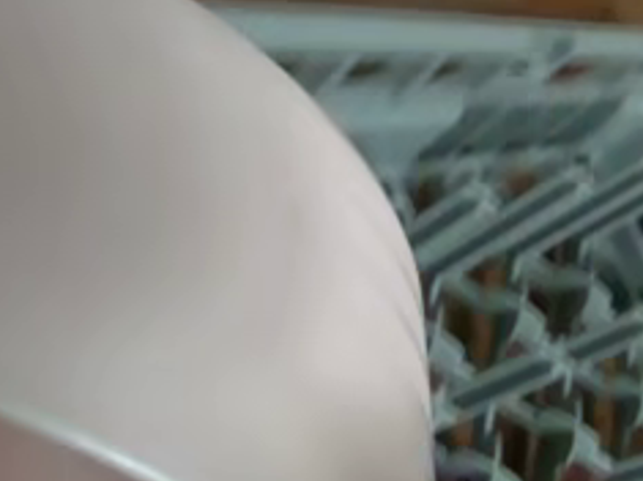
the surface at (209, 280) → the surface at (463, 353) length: 28 centimetres
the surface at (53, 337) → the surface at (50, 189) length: 1 centimetre
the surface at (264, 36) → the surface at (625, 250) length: 26 centimetres
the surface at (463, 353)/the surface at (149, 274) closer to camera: the surface at (149, 274)
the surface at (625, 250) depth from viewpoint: 43 centimetres
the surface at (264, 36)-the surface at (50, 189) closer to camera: the surface at (50, 189)
